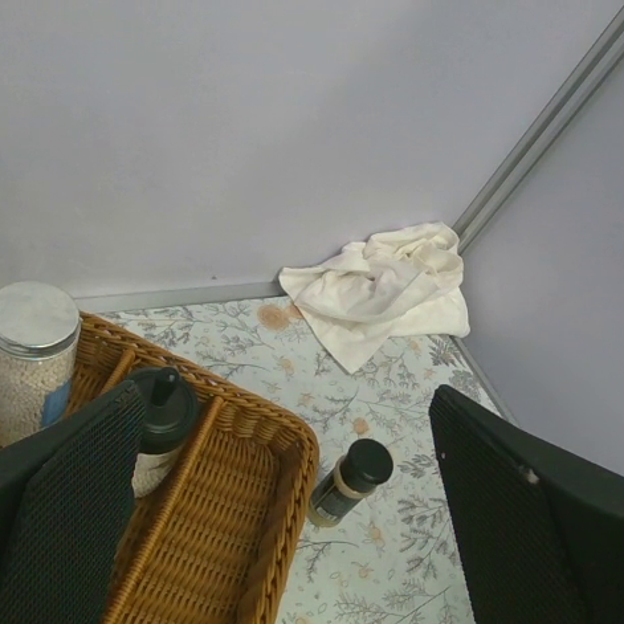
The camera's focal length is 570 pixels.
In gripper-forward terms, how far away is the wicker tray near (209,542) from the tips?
85 mm more.

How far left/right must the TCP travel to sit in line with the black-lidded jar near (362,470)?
Estimate: 55 mm to the right.

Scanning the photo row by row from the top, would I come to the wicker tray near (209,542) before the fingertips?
No.

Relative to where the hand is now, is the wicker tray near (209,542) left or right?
I'm going with left.

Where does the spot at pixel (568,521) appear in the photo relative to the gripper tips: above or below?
In the photo, the spot at pixel (568,521) is below the gripper tips.

